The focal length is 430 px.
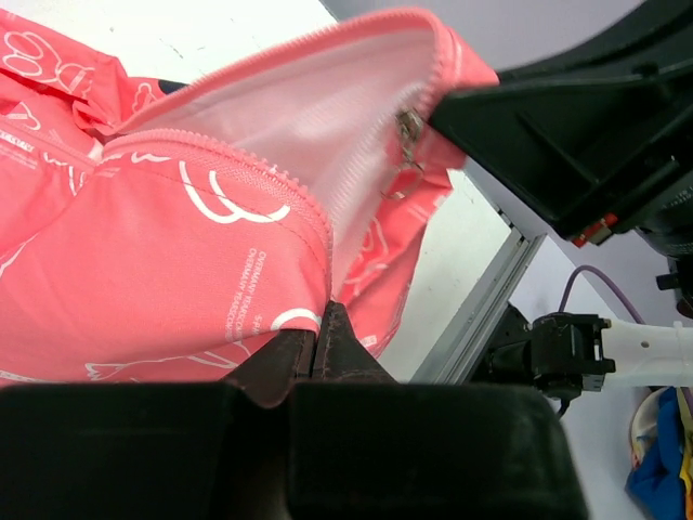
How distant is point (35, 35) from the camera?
0.349 m

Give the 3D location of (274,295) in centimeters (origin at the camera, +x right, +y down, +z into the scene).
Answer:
(-1.8, 0.9, 11.8)

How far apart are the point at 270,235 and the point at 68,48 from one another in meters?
0.356

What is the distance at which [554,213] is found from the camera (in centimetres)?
18.8

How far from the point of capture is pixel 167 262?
12.7 centimetres

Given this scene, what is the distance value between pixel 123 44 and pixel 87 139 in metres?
0.174

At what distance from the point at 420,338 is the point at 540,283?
10.74 inches

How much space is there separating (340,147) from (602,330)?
1.310ft

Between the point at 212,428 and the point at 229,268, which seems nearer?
the point at 212,428

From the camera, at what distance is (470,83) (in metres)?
0.162

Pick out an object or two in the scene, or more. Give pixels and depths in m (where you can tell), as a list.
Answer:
- zipper teeth (233, 153)
- metal zipper slider (409, 128): 0.165 m

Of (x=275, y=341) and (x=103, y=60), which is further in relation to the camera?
(x=103, y=60)

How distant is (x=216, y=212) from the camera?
0.132 metres

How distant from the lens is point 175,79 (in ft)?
1.569

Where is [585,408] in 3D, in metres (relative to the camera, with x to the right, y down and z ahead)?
(0.366, 0.215, 0.624)

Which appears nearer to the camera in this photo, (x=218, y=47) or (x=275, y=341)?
(x=275, y=341)

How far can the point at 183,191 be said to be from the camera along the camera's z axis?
0.135m

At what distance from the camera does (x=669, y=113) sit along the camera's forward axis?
0.530ft
